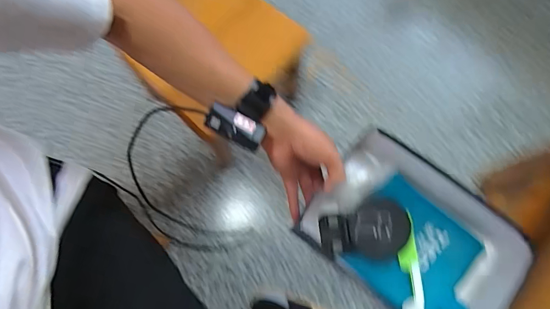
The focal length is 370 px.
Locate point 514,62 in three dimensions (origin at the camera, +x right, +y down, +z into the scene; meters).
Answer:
(0.671, -0.258, 1.050)

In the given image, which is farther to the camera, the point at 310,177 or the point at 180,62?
the point at 310,177

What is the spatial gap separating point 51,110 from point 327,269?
32.23 inches

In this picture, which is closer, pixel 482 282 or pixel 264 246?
pixel 482 282

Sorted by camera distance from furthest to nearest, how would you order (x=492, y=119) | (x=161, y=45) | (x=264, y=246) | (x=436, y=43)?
(x=436, y=43) → (x=492, y=119) → (x=264, y=246) → (x=161, y=45)

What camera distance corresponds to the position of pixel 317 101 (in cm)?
100.6

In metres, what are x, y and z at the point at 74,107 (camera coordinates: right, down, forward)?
(-0.530, -0.124, 0.991)

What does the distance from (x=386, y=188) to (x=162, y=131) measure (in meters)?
0.626

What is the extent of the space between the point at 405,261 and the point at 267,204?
17.52 inches

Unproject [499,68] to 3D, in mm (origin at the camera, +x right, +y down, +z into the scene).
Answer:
(634, -242, 1056)

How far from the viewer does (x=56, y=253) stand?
0.418 m

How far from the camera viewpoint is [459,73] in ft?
3.496

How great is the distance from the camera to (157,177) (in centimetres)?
95.3

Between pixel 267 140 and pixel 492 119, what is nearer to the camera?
pixel 267 140

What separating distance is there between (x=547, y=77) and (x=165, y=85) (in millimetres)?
998

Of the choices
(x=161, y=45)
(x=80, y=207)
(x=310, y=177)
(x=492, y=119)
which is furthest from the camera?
(x=492, y=119)

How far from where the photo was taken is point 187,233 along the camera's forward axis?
2.973 feet

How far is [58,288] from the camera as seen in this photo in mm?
411

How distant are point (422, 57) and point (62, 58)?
999 millimetres

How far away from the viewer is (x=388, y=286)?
0.545 meters

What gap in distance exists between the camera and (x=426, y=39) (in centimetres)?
110.7

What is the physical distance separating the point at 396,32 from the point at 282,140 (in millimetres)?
785

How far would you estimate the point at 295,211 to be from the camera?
0.522 meters
